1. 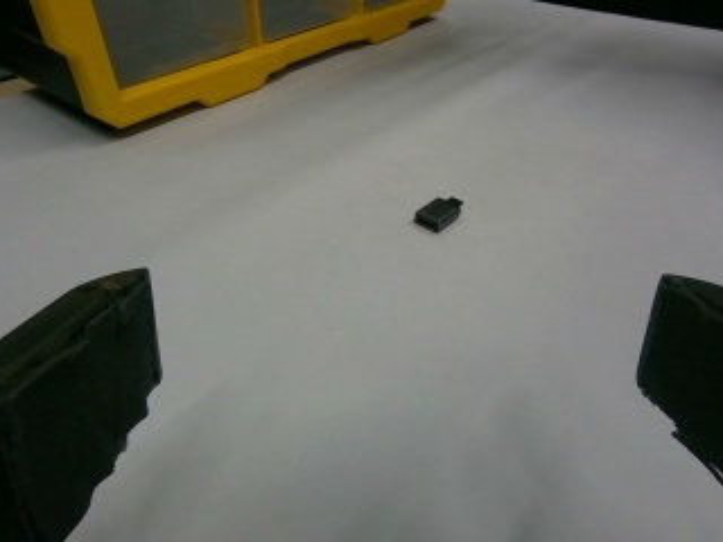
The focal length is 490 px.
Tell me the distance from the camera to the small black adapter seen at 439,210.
It's 9.4in away.
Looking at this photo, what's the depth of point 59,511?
2.5in from the camera.
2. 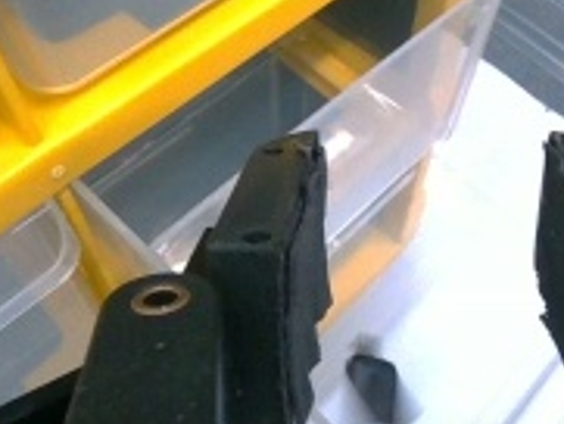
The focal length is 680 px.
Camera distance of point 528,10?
About 6.7in from the camera.
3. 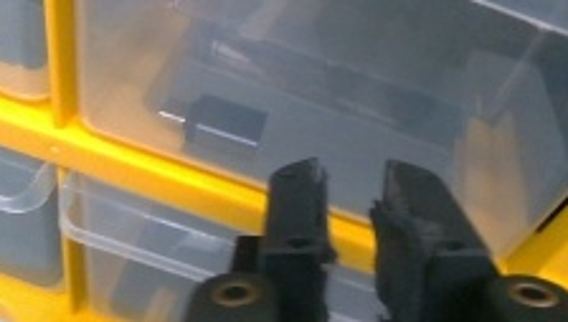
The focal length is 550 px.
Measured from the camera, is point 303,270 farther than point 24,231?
No.
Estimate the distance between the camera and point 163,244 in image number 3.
About 5.7in.
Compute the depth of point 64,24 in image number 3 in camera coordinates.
It's about 4.7in away.
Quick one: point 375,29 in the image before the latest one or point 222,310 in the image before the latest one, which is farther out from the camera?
That's point 375,29 in the image before the latest one.
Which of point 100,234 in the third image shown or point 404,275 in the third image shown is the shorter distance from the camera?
Point 404,275 in the third image shown, it seems.
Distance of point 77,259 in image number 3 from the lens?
The depth is 7.1in.
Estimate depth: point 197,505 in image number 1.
Point 197,505 in image number 1 sits about 5.4in away.
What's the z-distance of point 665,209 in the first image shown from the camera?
That's 10.0in.
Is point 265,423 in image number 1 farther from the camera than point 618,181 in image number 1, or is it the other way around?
I think point 618,181 in image number 1.
